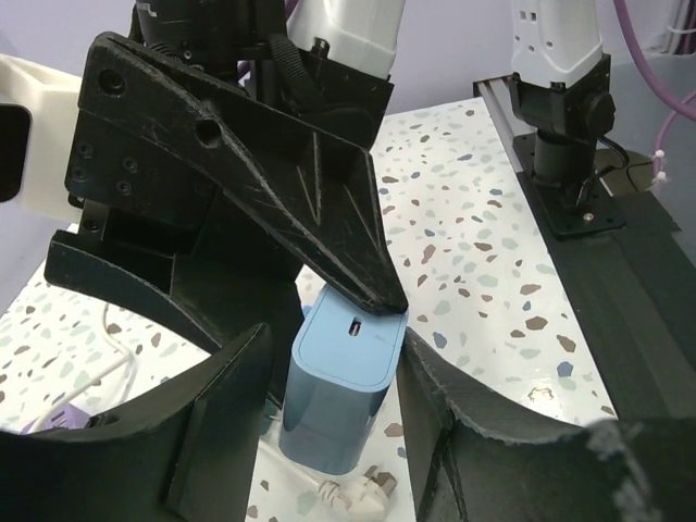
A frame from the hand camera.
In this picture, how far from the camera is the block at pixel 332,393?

Somewhere near 11 centimetres.

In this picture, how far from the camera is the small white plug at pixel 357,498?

Somewhere near 29 centimetres.

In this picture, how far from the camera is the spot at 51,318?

Somewhere near 55 centimetres.

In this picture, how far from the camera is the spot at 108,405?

Somewhere near 43 centimetres.

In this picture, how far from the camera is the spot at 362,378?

Somewhere near 11 centimetres.

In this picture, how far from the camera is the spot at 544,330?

Somewhere near 38 centimetres.

